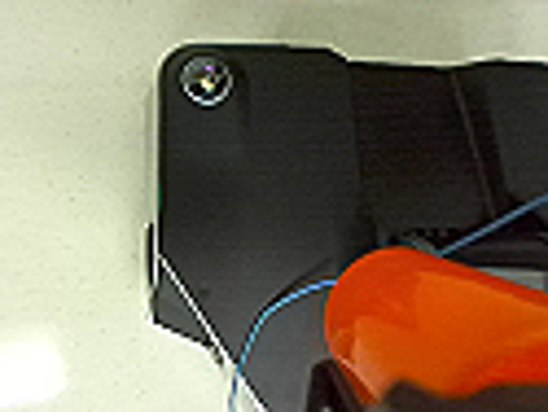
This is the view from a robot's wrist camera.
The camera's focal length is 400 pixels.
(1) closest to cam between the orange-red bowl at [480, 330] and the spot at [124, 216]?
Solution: The orange-red bowl at [480, 330] is closer to the camera.
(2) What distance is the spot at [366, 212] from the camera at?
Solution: About 43.9 cm.
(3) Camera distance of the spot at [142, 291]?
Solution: Approximately 67.3 cm.
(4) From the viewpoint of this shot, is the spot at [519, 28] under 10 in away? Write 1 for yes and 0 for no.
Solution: 0
